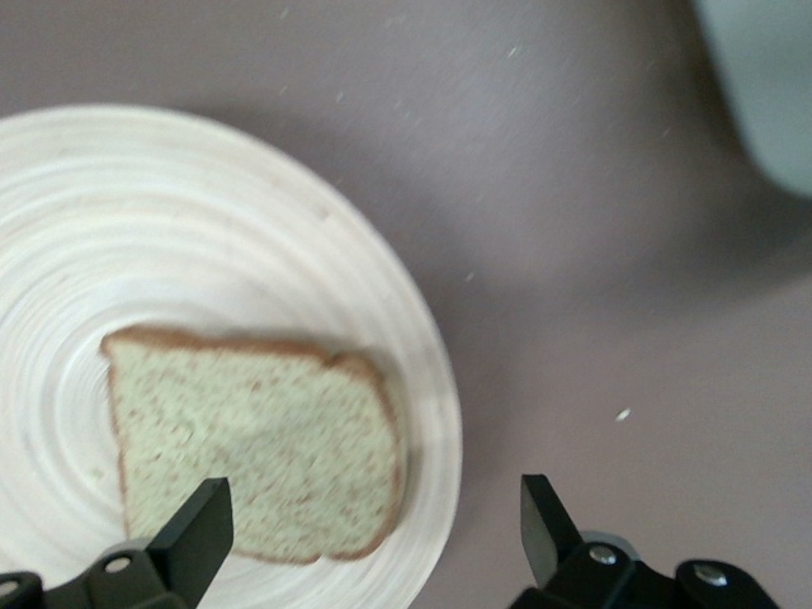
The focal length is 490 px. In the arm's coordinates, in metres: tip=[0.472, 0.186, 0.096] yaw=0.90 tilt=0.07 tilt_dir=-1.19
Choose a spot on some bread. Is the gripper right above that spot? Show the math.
Bread: pixel (288, 419)
Going straight down, the gripper lands at: (388, 416)
Offset right in the image: about -0.047 m
Offset up in the image: about -0.002 m
Image right, in the arm's axes = (cos(yaw), sin(yaw)) = (cos(0.90), sin(0.90)) = (0.622, 0.783)
Image up, in the arm's axes = (-sin(yaw), cos(yaw)) = (-0.783, 0.622)
Move = offset right * image right + offset up * image up = -0.047 * (0.622, 0.783) + (-0.002) * (-0.783, 0.622) = (-0.028, -0.038) m
Goal = tip + move = (0.472, 0.186) + (-0.028, -0.038) = (0.444, 0.148) m
Length of the move = sqrt((-0.028)^2 + (-0.038)^2) = 0.047 m
Lined up (within 0.02 m)? 0.047 >= 0.02, so no
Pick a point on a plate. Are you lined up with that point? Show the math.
Plate: pixel (145, 215)
Going straight down, the gripper lands at: (388, 416)
Offset right in the image: about -0.106 m
Offset up in the image: about 0.091 m
Image right, in the arm's axes = (cos(yaw), sin(yaw)) = (cos(0.90), sin(0.90)) = (0.622, 0.783)
Image up, in the arm's axes = (-sin(yaw), cos(yaw)) = (-0.783, 0.622)
Move = offset right * image right + offset up * image up = -0.106 * (0.622, 0.783) + 0.091 * (-0.783, 0.622) = (-0.137, -0.026) m
Goal = tip + move = (0.472, 0.186) + (-0.137, -0.026) = (0.335, 0.160) m
Length of the move = sqrt((-0.137)^2 + (-0.026)^2) = 0.139 m
Lined up (within 0.02 m)? 0.139 >= 0.02, so no
